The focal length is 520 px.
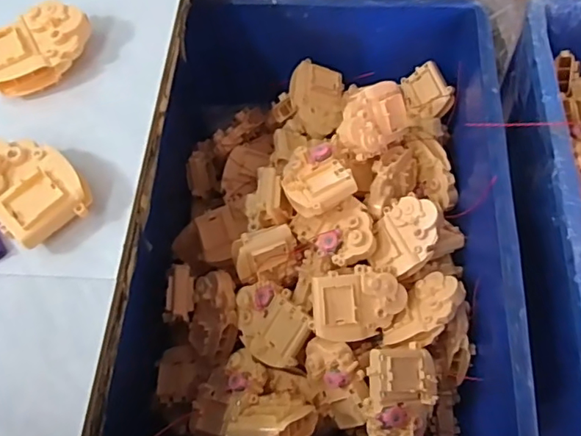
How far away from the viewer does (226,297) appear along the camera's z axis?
570 mm

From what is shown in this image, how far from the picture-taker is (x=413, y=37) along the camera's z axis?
0.66m

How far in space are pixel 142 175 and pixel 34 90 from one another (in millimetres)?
135

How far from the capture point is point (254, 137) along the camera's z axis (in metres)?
0.74

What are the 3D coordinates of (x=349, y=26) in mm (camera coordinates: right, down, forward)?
(74, -237, 654)

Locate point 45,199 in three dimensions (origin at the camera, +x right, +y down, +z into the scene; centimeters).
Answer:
(-18.7, -1.4, 41.9)

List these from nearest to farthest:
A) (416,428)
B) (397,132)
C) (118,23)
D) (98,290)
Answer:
1. (98,290)
2. (416,428)
3. (118,23)
4. (397,132)

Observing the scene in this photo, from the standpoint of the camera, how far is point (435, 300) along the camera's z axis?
524 mm

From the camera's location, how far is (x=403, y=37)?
2.166ft

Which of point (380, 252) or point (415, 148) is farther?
point (415, 148)

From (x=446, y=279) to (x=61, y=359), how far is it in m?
0.36

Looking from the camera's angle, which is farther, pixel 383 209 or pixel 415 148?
pixel 415 148

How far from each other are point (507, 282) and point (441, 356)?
0.14 metres

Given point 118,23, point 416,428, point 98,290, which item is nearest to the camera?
point 98,290

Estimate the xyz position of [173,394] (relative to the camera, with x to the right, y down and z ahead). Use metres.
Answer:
(-0.131, 0.201, 0.599)

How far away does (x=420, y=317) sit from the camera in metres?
0.52

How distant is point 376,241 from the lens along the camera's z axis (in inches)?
22.23

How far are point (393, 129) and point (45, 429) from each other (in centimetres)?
44.3

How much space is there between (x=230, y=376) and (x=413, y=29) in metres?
0.47

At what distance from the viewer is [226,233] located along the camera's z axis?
61.4cm

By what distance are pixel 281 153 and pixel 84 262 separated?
0.29 metres

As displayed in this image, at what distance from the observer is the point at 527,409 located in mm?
409

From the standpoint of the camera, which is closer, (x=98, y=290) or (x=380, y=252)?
(x=98, y=290)
